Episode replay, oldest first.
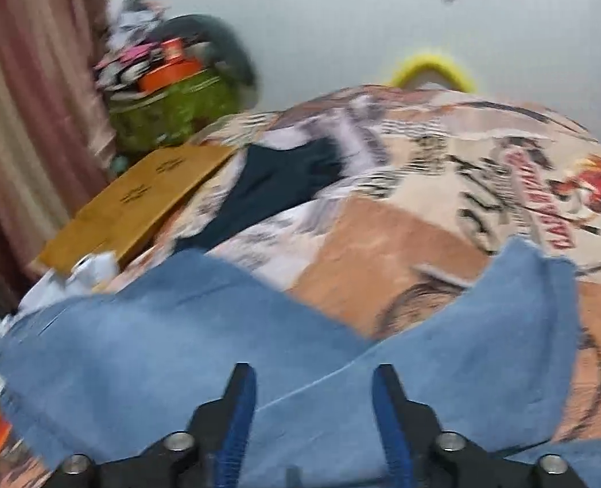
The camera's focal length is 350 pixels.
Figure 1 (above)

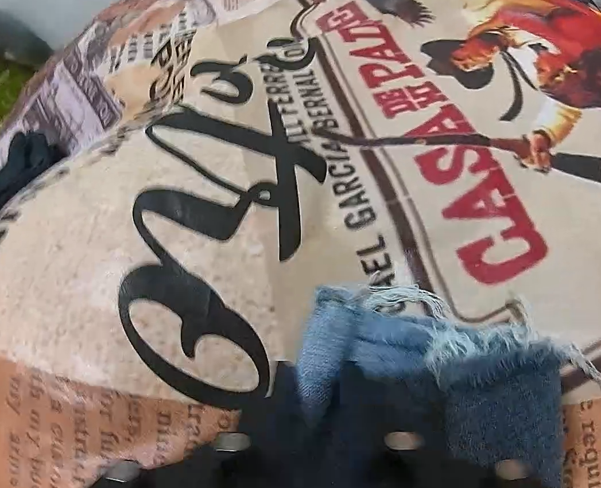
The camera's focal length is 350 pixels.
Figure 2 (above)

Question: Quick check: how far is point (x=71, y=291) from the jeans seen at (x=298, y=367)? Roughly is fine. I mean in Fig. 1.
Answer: About 52 cm.

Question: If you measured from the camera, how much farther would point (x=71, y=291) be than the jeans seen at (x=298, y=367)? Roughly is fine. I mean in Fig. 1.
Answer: Around 31 cm, I think.

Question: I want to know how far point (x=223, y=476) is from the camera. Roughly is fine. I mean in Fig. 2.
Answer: About 7 cm from the camera.

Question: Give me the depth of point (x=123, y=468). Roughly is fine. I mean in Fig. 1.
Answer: Roughly 6 cm from the viewpoint.

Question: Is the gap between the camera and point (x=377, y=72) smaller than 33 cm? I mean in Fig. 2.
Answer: yep

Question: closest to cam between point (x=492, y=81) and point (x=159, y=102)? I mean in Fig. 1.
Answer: Point (x=492, y=81), I think.

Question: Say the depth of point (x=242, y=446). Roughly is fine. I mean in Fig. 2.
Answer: Maybe 8 cm.

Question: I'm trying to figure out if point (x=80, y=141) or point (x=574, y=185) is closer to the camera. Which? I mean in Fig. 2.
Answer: Pretty sure it's point (x=574, y=185).

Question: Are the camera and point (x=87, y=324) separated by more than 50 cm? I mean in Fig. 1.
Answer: nope

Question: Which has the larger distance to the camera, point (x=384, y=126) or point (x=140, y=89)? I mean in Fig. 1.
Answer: Point (x=140, y=89) is the more distant one.

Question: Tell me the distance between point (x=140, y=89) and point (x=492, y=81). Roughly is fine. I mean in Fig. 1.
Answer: Straight line: 156 cm.

